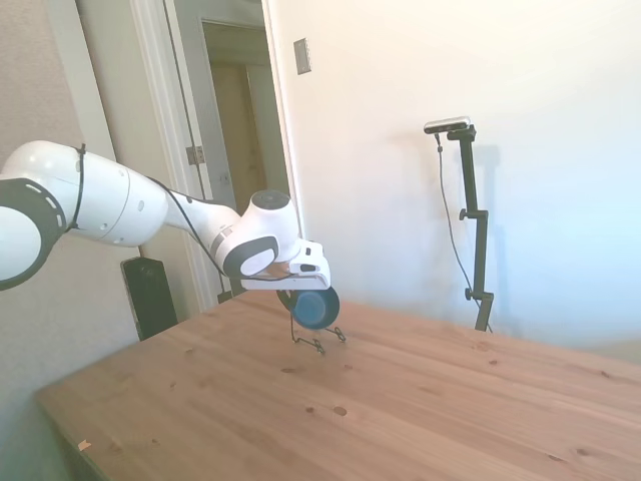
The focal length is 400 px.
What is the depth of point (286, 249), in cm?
76.9
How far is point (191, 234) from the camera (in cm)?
75.4
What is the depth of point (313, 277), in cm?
85.1
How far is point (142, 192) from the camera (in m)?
0.526
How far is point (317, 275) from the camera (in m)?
0.838
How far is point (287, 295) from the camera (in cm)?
90.8
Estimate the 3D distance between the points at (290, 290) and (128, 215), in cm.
44.8
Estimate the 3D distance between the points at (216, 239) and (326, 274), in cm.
24.6
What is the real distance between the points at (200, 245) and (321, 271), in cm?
24.6
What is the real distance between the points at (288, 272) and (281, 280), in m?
0.062
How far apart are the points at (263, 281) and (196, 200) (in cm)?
23.1
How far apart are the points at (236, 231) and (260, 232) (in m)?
0.042
